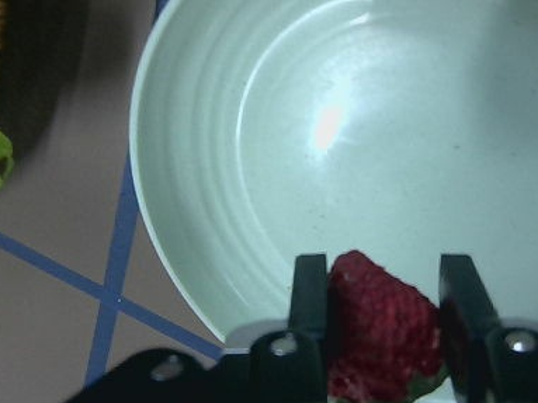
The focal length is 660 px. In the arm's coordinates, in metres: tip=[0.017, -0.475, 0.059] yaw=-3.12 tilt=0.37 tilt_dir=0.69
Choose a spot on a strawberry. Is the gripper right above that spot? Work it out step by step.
Strawberry: pixel (385, 360)
Where the gripper would land: (385, 292)
Offset right in the image: about 0.006 m
Offset up in the image: about 0.004 m
Image right, in the arm's axes = (cos(yaw), sin(yaw)) = (cos(-3.12), sin(-3.12)) = (-1.000, -0.022)
Image up, in the arm's axes = (-sin(yaw), cos(yaw)) = (0.022, -1.000)
Move = offset right * image right + offset up * image up = 0.006 * (-1.000, -0.022) + 0.004 * (0.022, -1.000) = (-0.006, -0.004) m
New position = tip + move = (0.017, -0.475) + (-0.006, -0.004) = (0.011, -0.479) m
Length of the move = sqrt((-0.006)^2 + (-0.004)^2) = 0.007 m
Lined up (within 0.02 m)? 0.007 < 0.02, so yes
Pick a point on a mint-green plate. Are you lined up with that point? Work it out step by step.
Mint-green plate: pixel (406, 75)
Where the gripper would land: (385, 292)
Offset right in the image: about -0.011 m, ignoring height (the point only appears right of the landing spot because of the viewpoint)
Offset up in the image: about 0.031 m
Image right, in the arm's axes = (cos(yaw), sin(yaw)) = (cos(-3.12), sin(-3.12)) = (-1.000, -0.022)
Image up, in the arm's axes = (-sin(yaw), cos(yaw)) = (0.022, -1.000)
Move = offset right * image right + offset up * image up = -0.011 * (-1.000, -0.022) + 0.031 * (0.022, -1.000) = (0.012, -0.031) m
New position = tip + move = (0.017, -0.475) + (0.012, -0.031) = (0.029, -0.506) m
Length of the move = sqrt(0.012^2 + (-0.031)^2) = 0.033 m
Lined up (within 0.02 m)? 0.033 >= 0.02, so no
